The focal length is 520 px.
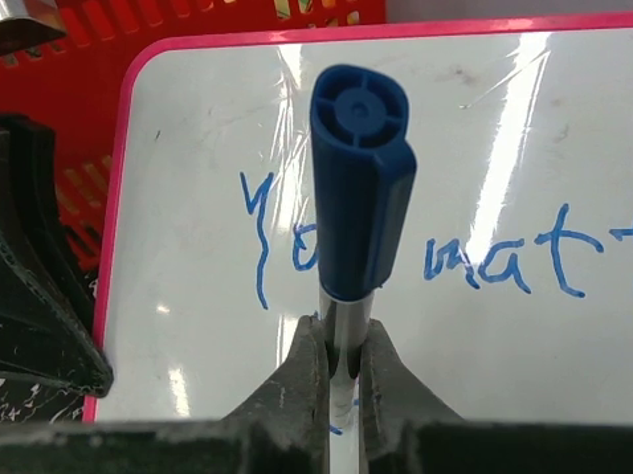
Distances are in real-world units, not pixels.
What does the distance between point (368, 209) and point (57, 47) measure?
0.332 meters

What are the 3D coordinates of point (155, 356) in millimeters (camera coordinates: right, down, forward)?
(-71, 53, 232)

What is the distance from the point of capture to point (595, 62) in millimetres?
188

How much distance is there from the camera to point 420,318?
0.197 m

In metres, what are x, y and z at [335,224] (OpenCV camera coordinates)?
(0.003, -0.002, 0.076)

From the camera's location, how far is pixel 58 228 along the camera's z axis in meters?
0.252

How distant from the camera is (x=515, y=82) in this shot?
197 millimetres

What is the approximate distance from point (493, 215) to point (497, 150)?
0.025 metres

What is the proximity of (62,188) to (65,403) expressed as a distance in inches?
6.26

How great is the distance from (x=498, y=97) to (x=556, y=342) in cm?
9.5

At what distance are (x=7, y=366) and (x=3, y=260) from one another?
4.9cm

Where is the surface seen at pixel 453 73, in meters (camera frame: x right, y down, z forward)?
(0.055, -0.065, 0.207)

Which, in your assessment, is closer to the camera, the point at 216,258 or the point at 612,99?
the point at 612,99

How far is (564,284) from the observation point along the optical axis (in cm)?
18.0

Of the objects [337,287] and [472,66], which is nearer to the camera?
[337,287]

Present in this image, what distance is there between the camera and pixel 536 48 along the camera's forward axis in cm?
19.6

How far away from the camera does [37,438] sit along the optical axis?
36 millimetres

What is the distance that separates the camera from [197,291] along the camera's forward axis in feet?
0.753

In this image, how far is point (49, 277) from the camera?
9.02 inches

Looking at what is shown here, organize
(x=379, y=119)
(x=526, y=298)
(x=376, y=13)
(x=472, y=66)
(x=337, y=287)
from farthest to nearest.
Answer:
(x=376, y=13)
(x=472, y=66)
(x=526, y=298)
(x=337, y=287)
(x=379, y=119)

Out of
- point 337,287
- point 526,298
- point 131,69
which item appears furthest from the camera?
point 131,69
